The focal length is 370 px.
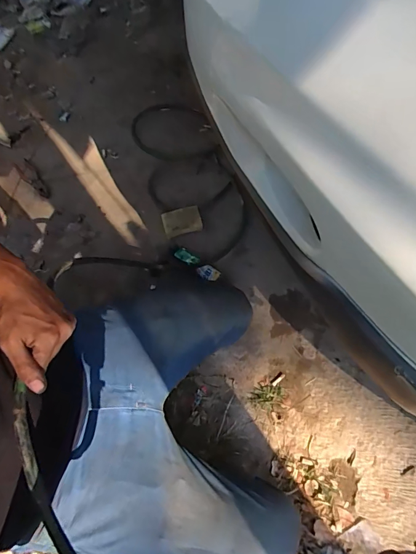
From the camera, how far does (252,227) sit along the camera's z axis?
1058mm

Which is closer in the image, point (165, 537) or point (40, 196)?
point (165, 537)

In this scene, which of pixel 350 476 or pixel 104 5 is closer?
pixel 350 476

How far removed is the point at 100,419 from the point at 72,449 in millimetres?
55

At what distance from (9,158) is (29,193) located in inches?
7.09

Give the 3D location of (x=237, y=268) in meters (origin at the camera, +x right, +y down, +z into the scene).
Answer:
(0.080, -0.022, 0.994)

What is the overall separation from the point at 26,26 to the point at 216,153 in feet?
3.799

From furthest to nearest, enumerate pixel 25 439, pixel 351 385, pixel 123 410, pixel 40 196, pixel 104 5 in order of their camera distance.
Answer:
1. pixel 104 5
2. pixel 40 196
3. pixel 351 385
4. pixel 123 410
5. pixel 25 439

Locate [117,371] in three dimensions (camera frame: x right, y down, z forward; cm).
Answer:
(-15.1, 15.8, 61.8)

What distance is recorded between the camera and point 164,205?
1.140m

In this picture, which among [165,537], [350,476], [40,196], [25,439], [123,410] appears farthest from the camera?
[40,196]

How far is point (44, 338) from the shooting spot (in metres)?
0.438

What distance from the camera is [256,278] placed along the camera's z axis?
97.5 centimetres

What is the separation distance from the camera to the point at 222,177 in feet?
3.811

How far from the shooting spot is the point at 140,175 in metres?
1.214

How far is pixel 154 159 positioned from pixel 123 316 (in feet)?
2.445

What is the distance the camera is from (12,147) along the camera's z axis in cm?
128.9

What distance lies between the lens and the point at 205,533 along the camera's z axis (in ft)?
1.782

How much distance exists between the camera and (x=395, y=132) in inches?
11.47

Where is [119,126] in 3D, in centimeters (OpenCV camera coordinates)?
(-32.1, -54.6, 133.9)

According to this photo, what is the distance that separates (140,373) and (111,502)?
18.9 cm

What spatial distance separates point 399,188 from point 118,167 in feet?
3.547

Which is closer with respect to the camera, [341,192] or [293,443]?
[341,192]
